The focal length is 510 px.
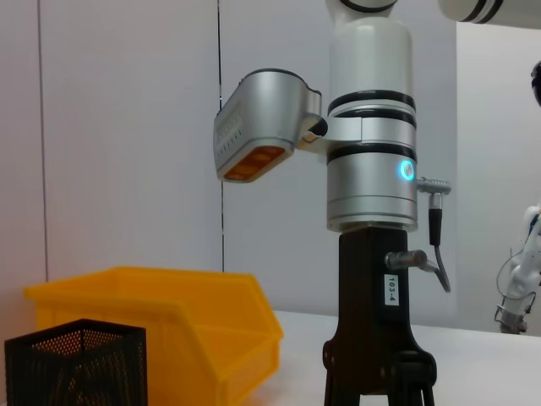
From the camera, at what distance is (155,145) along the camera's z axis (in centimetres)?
76.1

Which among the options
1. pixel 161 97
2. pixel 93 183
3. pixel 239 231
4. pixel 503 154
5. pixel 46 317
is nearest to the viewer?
pixel 46 317

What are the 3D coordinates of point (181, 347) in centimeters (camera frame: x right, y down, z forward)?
(-7.0, 11.9, 43.3)

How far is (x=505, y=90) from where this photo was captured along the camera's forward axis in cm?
220.5

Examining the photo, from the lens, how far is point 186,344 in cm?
43.0

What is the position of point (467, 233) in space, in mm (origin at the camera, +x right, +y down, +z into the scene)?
(888, 122, 2282)

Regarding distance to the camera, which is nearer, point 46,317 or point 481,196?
point 46,317

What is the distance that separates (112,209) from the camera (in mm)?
674

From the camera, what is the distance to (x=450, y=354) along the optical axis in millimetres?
651

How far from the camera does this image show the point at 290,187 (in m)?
0.890

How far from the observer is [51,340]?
1.319 feet

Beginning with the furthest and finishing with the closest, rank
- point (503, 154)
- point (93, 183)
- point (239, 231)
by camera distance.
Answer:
1. point (503, 154)
2. point (239, 231)
3. point (93, 183)

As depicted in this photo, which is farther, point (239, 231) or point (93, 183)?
point (239, 231)

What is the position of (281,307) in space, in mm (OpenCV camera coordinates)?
(30, 180, 907)

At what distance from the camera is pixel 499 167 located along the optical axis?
222.5 centimetres

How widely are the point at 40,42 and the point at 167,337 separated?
35.8 centimetres

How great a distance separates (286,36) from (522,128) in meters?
1.679

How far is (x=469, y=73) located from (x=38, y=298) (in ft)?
7.139

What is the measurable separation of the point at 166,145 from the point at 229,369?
0.435 metres

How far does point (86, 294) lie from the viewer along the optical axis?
472mm

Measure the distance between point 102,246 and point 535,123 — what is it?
205.9 centimetres

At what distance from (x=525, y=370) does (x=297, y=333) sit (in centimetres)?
29.7

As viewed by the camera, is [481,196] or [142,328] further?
[481,196]
